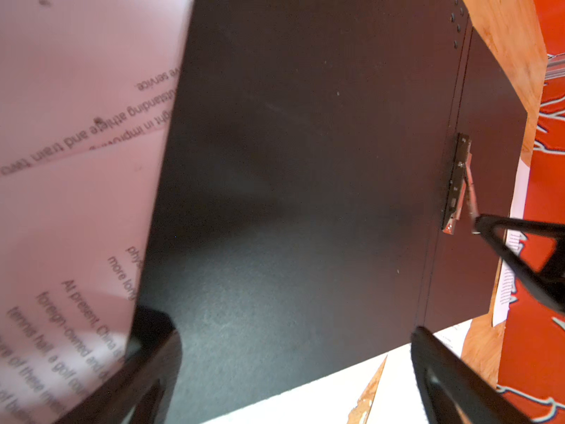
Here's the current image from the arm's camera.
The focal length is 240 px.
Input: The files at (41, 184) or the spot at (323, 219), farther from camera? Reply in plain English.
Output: The more distant is the spot at (323, 219).
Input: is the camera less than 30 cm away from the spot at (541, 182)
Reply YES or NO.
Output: NO.
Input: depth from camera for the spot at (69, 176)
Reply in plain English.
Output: The camera is 7.7 cm from the spot at (69, 176).
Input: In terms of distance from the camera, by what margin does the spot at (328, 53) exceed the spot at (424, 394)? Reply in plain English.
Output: Around 4.3 cm deeper.
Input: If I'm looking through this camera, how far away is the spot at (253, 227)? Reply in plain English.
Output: Maybe 11.4 cm.
